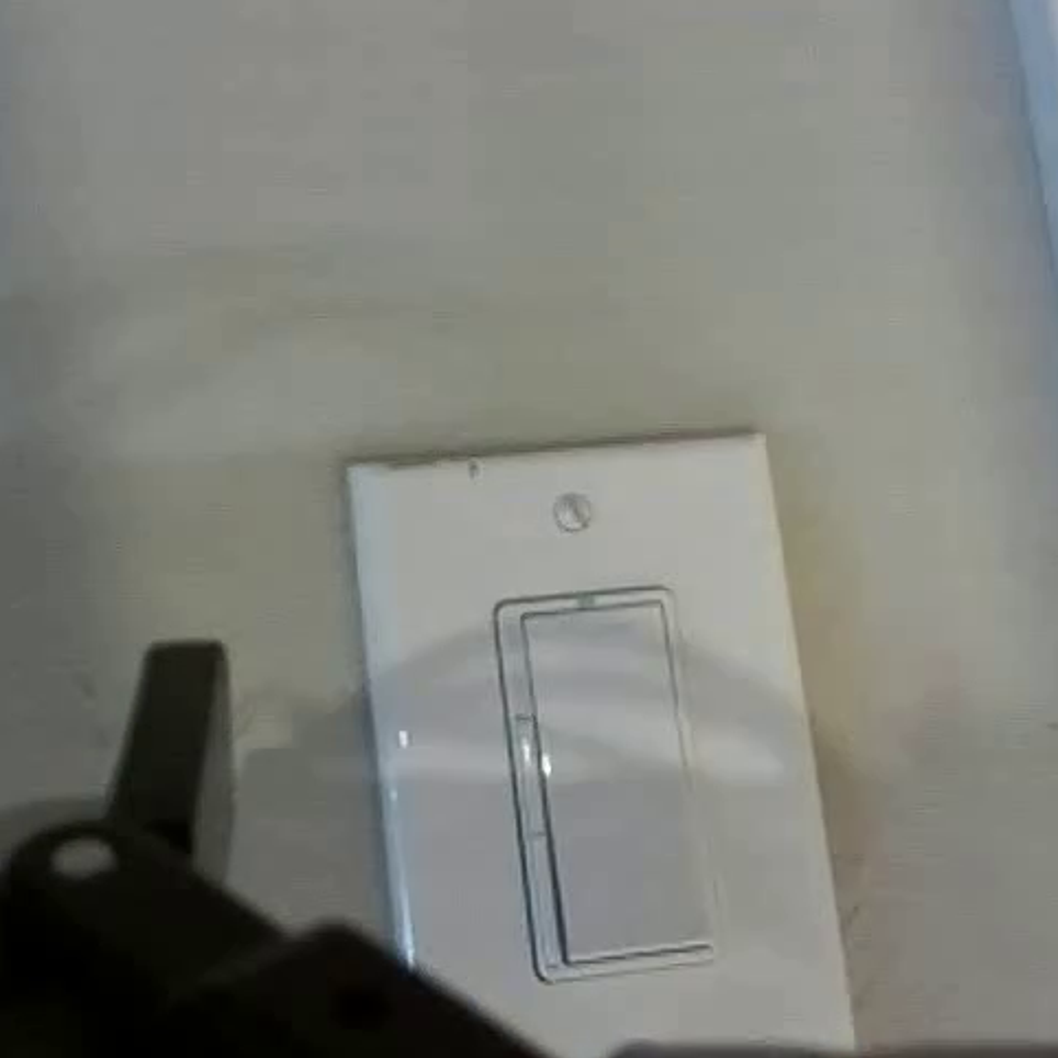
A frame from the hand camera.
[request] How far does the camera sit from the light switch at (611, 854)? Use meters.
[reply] about 0.280 meters
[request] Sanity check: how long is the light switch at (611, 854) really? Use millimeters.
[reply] about 65 millimeters
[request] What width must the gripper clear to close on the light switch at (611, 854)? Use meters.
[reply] about 0.031 meters
